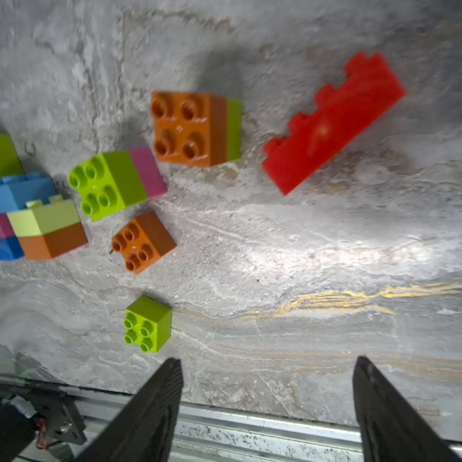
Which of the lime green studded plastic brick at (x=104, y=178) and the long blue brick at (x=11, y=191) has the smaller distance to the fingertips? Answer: the lime green studded plastic brick
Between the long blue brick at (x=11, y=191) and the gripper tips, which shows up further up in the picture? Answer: the long blue brick at (x=11, y=191)
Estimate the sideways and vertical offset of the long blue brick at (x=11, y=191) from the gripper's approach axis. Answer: left 19.6 cm / up 2.3 cm
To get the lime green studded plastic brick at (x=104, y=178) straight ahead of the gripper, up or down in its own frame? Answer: up
